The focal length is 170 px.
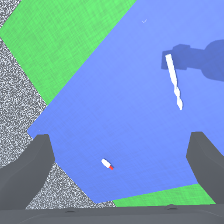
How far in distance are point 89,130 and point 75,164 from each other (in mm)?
142

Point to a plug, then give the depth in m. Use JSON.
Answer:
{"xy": [107, 164], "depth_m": 0.385}

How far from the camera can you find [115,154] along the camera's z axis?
36.9cm

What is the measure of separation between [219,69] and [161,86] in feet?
0.248

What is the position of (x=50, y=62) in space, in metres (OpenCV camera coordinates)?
(-0.110, -0.090, 0.326)

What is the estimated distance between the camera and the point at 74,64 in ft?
0.991

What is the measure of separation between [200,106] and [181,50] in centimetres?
8.1

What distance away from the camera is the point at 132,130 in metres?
0.313

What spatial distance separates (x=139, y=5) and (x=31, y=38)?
0.208 m

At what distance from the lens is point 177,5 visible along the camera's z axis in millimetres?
191

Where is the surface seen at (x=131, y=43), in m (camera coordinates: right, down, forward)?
(0.028, -0.094, 0.237)

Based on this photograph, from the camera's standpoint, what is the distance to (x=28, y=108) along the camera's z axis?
175.9 cm

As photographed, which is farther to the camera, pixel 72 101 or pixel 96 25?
pixel 72 101

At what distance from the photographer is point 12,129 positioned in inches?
84.18

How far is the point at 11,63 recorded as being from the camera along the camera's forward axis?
154.3cm

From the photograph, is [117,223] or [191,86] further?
[191,86]

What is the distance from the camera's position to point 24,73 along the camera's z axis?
1.524 metres
